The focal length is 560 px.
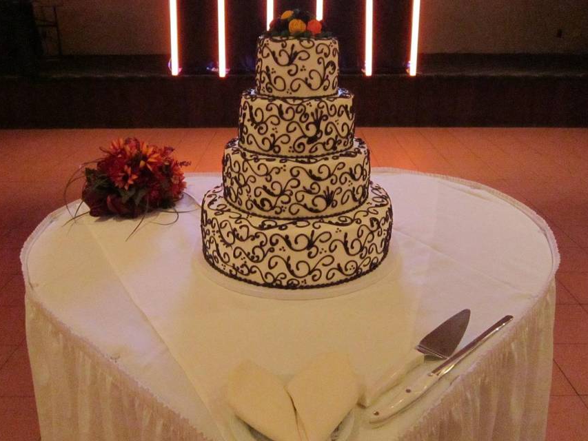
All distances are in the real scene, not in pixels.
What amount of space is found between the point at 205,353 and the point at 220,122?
4.90m

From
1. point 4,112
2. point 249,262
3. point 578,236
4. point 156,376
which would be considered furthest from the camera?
point 4,112

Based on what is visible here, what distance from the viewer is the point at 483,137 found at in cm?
537

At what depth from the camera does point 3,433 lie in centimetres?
186

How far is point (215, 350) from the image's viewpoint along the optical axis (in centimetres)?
103

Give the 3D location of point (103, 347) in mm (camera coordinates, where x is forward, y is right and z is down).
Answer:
(1046, -359, 239)

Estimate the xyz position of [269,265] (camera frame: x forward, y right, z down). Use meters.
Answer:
(1.25, -0.05, 0.10)

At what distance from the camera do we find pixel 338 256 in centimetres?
126

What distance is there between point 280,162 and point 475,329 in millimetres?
540

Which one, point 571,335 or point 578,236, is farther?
point 578,236

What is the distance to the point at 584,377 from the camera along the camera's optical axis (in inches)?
82.4

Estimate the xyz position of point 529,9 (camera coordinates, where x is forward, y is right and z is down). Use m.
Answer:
(6.74, 2.85, -2.56)

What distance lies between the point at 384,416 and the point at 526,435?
69 cm

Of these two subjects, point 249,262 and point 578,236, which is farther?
point 578,236

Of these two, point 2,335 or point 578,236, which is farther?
point 578,236

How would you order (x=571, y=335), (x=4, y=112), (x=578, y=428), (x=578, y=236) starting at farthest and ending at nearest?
1. (x=4, y=112)
2. (x=578, y=236)
3. (x=571, y=335)
4. (x=578, y=428)

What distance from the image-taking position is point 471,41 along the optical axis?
270 inches

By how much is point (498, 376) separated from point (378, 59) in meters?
5.09

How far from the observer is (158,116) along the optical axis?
5.69 meters

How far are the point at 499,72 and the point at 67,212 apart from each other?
5.06 metres

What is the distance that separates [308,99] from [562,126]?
5.35 m

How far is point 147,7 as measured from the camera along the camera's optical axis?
6.64 metres

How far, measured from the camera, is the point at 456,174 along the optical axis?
13.8 feet
